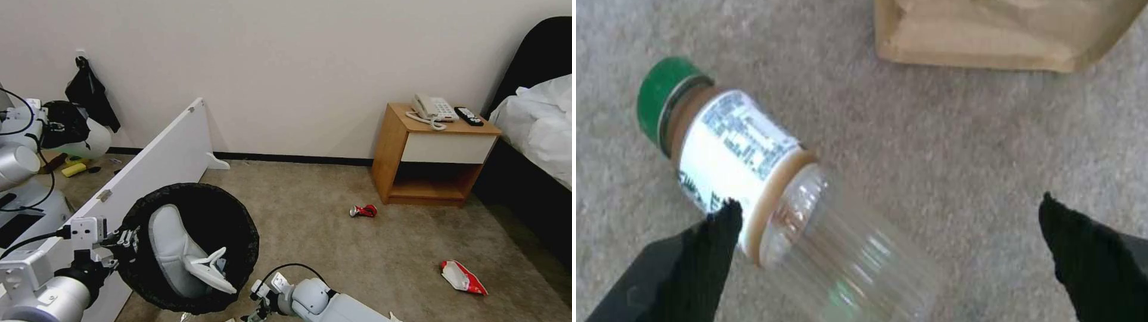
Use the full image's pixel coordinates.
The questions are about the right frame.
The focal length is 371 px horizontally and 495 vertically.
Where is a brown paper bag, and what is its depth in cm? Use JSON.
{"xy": [1023, 6], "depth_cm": 20.4}
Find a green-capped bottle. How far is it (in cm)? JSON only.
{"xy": [787, 211], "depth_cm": 16.9}
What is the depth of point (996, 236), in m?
0.215
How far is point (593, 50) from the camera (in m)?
0.244
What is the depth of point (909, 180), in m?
0.223
